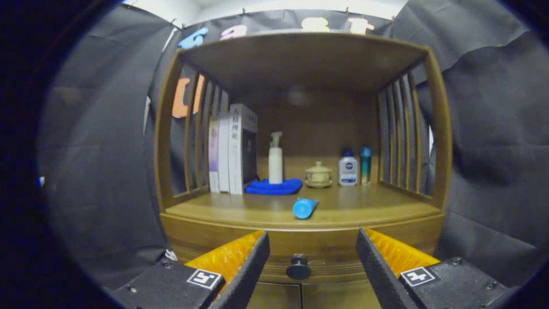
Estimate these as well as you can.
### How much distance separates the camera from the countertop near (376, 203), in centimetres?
32.5 cm

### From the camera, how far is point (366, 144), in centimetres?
55.9 cm

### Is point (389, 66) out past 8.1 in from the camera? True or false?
true

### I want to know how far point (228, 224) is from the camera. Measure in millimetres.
272 mm

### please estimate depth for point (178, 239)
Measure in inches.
11.2 in

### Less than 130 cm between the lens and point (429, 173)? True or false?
true

